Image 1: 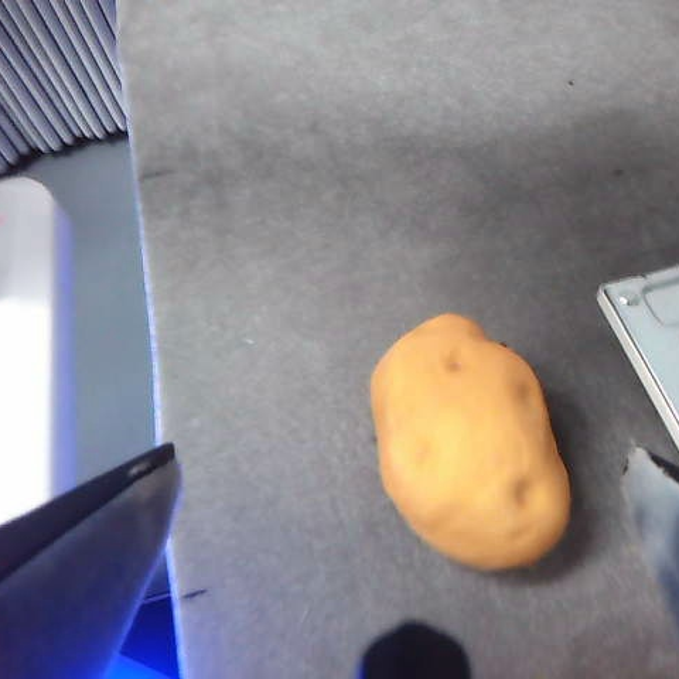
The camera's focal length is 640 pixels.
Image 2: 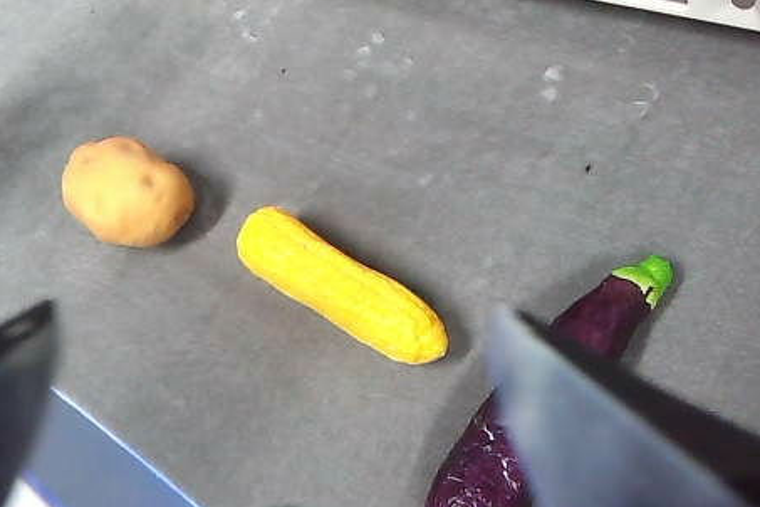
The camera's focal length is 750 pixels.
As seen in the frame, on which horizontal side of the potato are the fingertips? right
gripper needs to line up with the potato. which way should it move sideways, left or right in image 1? right
